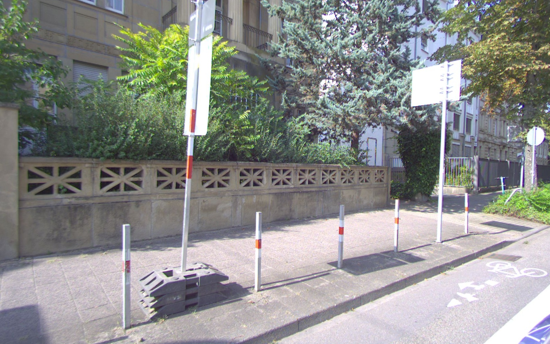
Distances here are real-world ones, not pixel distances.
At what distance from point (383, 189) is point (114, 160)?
28.4ft

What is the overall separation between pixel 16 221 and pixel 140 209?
1.68m

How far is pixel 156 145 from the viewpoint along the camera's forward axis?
5814 millimetres

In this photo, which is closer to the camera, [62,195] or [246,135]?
[62,195]

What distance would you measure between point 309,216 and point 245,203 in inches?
83.2

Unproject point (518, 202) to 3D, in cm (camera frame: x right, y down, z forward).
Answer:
(816, 97, 1080)

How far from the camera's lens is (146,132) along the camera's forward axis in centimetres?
548

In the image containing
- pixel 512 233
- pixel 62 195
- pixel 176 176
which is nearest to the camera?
pixel 62 195

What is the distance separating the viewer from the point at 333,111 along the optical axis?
9.14 meters

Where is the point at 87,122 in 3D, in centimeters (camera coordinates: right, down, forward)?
(-305, -78, 529)

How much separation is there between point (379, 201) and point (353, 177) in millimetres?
1591

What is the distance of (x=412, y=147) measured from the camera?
13.1 metres

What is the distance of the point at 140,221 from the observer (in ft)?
18.4

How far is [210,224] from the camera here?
21.5ft

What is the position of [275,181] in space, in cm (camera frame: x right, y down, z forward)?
(0, 22, 776)

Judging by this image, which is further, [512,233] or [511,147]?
[511,147]

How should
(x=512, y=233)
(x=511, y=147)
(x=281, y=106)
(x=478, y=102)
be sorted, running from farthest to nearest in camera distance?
(x=511, y=147)
(x=478, y=102)
(x=281, y=106)
(x=512, y=233)

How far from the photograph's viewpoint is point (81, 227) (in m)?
5.01

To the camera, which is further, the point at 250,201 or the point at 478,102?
the point at 478,102

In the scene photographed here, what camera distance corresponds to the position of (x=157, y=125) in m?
6.13

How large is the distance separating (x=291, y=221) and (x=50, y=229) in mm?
4807

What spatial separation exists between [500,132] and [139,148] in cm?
4955

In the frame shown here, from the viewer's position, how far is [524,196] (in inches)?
427
